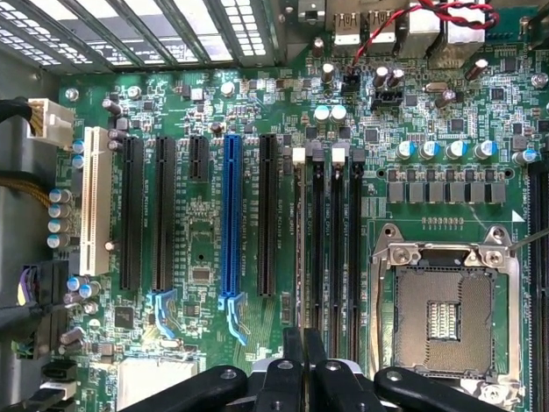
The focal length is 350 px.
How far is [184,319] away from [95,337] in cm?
5.8

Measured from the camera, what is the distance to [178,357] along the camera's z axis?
0.660ft

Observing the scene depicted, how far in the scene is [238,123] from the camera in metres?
0.204

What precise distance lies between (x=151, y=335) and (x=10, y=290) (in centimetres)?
8.2

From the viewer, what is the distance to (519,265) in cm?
18.1

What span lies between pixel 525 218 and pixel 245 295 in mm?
158

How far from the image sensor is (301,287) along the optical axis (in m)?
0.192

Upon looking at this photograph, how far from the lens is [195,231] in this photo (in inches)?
8.03

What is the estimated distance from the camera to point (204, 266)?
0.203 m

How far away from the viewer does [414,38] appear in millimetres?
171

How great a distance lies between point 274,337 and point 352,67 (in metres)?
0.151

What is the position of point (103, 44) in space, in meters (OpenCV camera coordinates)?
(-0.091, -0.086, 0.182)

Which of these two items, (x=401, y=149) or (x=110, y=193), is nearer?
(x=401, y=149)

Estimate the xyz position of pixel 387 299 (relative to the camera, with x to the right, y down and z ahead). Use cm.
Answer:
(6.2, 5.1, 18.8)

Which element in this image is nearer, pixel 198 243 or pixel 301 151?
pixel 301 151

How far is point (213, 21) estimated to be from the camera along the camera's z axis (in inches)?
6.24

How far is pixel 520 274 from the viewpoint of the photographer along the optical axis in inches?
7.12

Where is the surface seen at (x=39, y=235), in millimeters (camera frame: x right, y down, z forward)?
(-143, 18, 208)

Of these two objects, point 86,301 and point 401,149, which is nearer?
point 401,149

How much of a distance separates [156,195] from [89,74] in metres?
0.091

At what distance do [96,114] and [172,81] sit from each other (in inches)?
2.05
